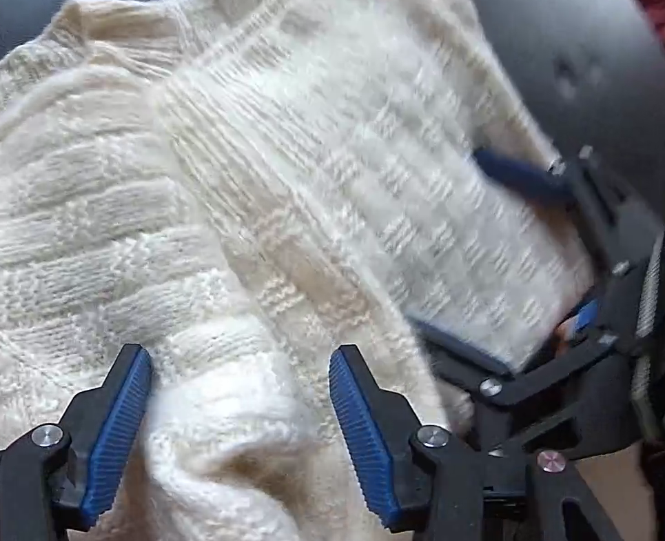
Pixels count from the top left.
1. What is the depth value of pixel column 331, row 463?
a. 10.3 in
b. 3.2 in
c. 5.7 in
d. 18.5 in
c
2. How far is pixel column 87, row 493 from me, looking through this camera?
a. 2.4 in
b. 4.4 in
a
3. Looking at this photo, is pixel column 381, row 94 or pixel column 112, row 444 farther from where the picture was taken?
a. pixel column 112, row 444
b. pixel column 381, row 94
b
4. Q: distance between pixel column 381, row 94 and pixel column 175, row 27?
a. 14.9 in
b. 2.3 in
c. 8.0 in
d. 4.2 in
d
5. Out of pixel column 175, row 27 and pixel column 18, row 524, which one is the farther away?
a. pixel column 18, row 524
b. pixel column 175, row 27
b
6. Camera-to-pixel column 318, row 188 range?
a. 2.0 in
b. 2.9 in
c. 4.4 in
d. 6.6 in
d
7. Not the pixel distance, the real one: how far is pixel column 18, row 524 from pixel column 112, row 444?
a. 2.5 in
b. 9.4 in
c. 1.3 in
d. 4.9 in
c
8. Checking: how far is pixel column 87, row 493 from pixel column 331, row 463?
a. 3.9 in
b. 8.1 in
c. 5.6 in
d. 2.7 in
a
